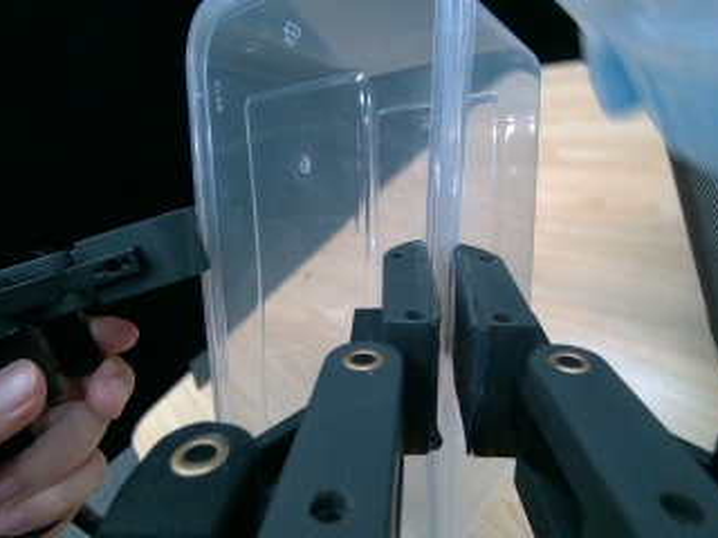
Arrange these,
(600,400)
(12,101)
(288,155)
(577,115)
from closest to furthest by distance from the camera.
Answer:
(600,400) → (288,155) → (577,115) → (12,101)

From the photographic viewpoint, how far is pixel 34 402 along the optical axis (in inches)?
6.53

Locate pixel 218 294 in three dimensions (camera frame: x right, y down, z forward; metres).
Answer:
(-0.047, 0.009, 0.170)

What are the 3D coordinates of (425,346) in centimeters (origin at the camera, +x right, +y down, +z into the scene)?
(1.0, 1.2, 7.3)

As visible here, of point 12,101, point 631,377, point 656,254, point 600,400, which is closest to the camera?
point 600,400

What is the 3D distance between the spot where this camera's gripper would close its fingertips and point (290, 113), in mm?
101

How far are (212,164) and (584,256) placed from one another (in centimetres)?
25.5

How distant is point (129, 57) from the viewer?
0.824m

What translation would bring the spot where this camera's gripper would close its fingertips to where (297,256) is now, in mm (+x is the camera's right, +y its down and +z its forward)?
(-41, -11, 79)

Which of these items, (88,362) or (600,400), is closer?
(600,400)

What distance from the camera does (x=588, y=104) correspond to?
462 mm

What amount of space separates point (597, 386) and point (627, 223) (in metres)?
0.306

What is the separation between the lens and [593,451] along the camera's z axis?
51 mm

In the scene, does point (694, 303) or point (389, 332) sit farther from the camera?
point (694, 303)

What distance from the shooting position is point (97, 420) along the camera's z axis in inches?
7.84

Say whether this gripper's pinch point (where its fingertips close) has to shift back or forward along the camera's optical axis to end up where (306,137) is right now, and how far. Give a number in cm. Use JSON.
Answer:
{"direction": "forward", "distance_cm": 7.2}

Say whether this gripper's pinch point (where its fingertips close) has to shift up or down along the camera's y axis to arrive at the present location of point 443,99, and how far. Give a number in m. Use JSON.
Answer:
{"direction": "up", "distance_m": 0.038}

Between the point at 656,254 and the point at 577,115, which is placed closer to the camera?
the point at 656,254

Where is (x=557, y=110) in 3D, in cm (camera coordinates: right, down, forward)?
(20.3, -16.2, 48.1)

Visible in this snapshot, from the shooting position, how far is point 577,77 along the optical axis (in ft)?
1.682

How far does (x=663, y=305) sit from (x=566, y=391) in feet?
0.816

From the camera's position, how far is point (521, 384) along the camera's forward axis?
7.0 cm

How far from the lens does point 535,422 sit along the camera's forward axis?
0.214 ft

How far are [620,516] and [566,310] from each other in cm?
27.2

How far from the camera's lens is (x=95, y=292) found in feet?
0.571

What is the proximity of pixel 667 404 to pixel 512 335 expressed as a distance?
20.6 cm

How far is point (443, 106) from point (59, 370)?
0.183 metres
